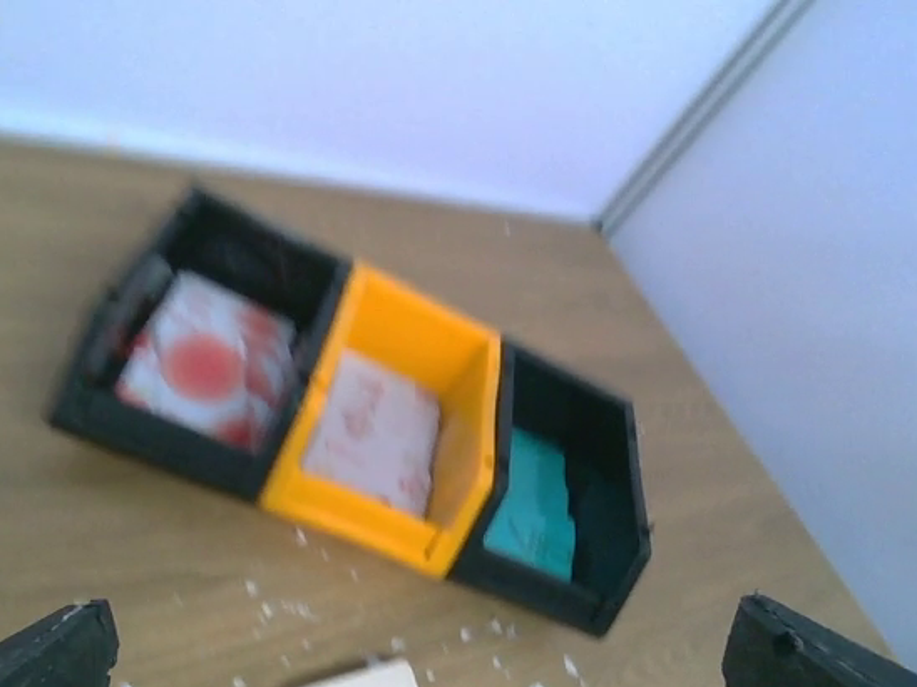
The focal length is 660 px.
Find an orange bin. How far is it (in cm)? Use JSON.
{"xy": [432, 343], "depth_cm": 48.4}
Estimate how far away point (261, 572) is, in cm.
37.9
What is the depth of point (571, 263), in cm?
77.8
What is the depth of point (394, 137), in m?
0.651
